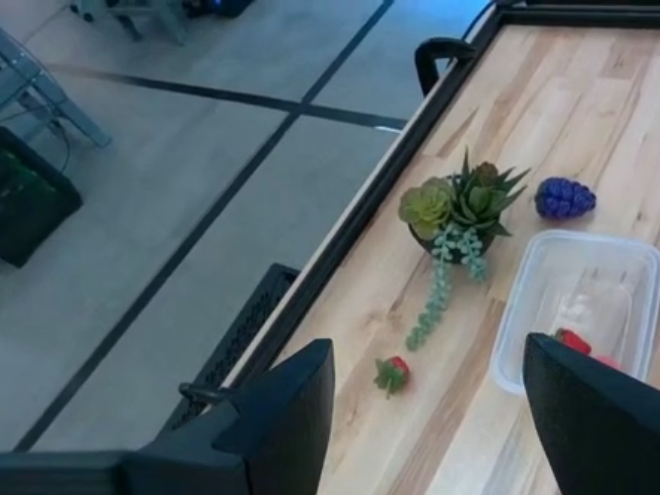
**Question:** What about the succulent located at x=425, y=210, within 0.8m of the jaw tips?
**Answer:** Yes.

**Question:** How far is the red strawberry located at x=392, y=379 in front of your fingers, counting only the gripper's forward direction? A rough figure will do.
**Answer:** Around 0.32m.

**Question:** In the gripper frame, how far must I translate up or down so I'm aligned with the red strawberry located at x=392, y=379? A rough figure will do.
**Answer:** Down by 0.21m.

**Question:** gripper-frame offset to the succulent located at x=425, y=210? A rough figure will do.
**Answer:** Right by 0.03m; down by 0.06m; forward by 0.41m.

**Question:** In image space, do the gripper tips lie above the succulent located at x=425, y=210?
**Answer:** No.

